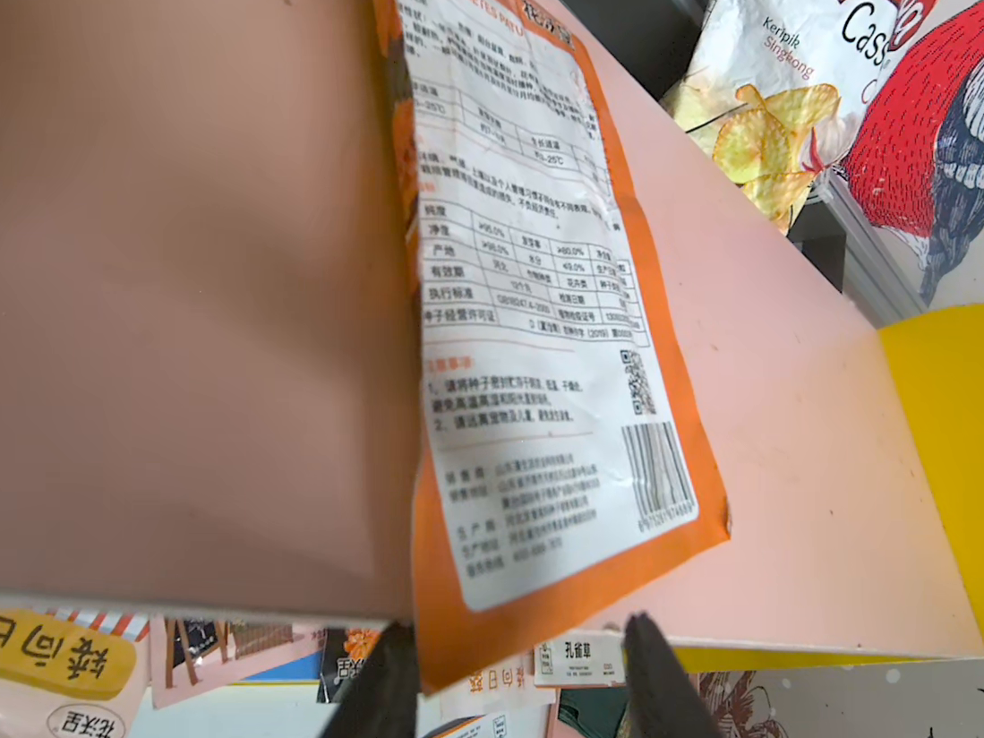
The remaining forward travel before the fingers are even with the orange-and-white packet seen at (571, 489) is 3.2 centimetres.
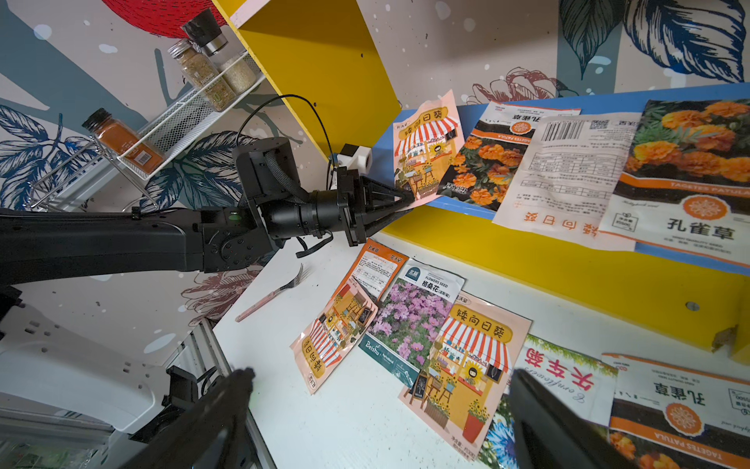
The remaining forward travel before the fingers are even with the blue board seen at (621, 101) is 27.3 centimetres.
